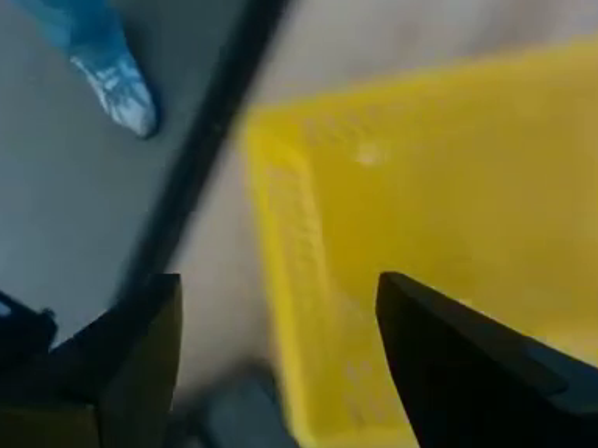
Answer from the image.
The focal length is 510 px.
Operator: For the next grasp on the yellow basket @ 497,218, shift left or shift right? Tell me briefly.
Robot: From what I can see, right.
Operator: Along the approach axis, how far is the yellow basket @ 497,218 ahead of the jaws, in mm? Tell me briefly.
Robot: Close to 100 mm.
